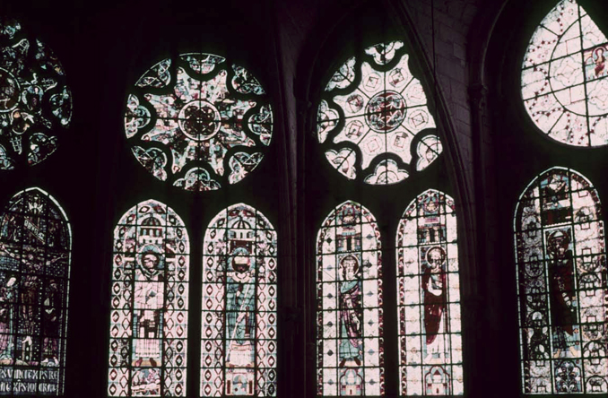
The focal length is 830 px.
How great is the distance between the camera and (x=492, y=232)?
1293 cm

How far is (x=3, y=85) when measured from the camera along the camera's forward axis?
13.3 metres

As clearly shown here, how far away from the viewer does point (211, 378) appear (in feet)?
44.3

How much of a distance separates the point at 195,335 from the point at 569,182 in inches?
253

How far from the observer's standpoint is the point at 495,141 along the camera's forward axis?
44.4 feet

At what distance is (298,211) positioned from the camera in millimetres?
13580

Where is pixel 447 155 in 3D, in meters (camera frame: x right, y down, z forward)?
(2.24, -0.68, 12.94)

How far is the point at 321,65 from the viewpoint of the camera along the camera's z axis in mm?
14821

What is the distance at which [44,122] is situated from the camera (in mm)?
13485

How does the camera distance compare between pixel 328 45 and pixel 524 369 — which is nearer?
pixel 524 369

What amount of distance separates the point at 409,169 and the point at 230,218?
3.17 m

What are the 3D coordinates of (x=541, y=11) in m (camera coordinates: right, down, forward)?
(3.88, -3.07, 13.54)

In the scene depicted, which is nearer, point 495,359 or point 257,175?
point 495,359

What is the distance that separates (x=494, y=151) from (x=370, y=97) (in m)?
2.54

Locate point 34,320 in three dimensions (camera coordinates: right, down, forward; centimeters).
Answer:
(-404, 182, 1258)

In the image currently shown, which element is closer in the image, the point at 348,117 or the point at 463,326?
the point at 463,326

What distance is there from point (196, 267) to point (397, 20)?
5.19 metres

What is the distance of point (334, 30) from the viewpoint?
48.3ft

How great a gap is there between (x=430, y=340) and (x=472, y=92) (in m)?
4.04

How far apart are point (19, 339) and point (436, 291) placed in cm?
642

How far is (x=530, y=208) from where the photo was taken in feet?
42.7
